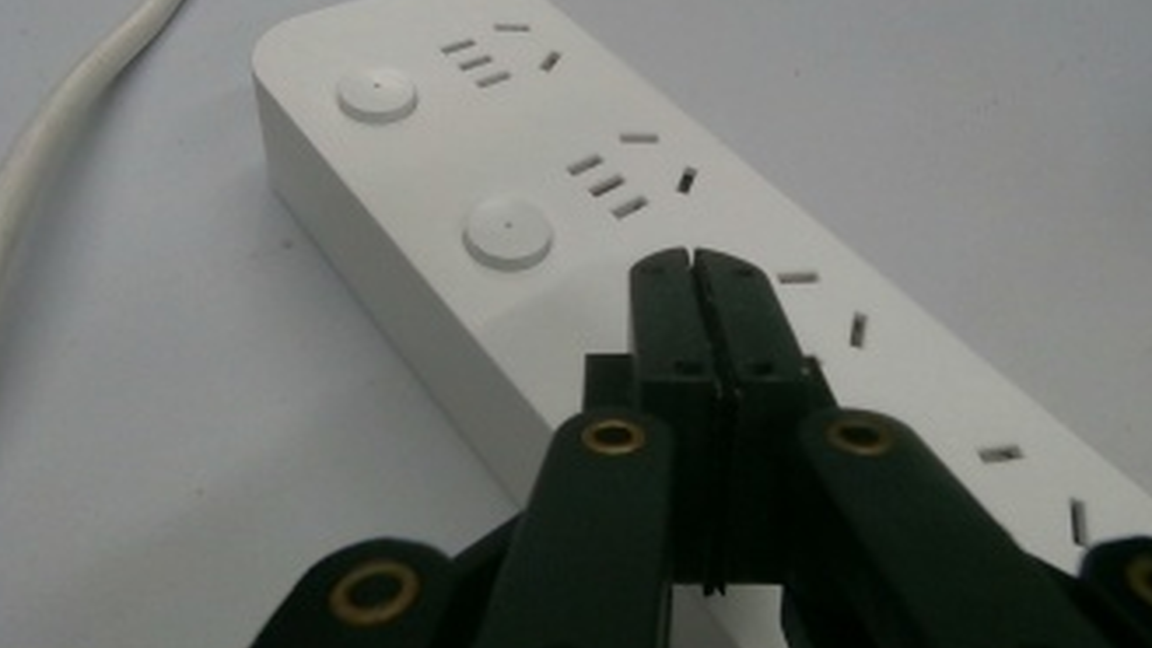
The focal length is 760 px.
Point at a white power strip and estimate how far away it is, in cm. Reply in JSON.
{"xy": [491, 169], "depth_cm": 13.5}
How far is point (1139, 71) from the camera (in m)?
0.260
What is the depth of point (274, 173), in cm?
15.8
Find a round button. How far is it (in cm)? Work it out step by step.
Position in the image: (505, 232)
Edge pixels: (467, 232), (551, 232)
Span in pixels = 551 - 467 = 84 px
Physical span: about 1.4 cm
Distance from the camera = focal length * physical span / span in pixels = 760 * 1.4 / 84 = 12.7 cm
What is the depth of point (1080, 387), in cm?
16.6
